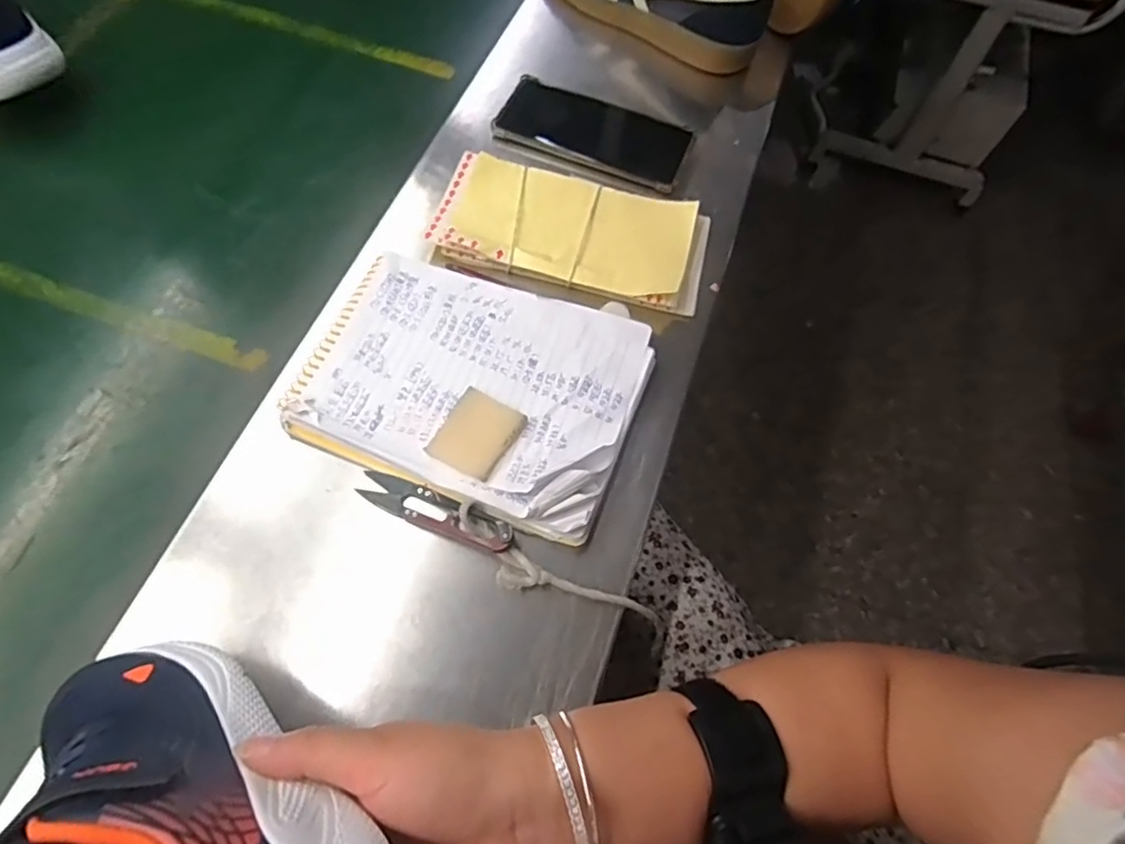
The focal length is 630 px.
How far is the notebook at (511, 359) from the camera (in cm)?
42.7
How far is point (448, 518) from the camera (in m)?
0.380
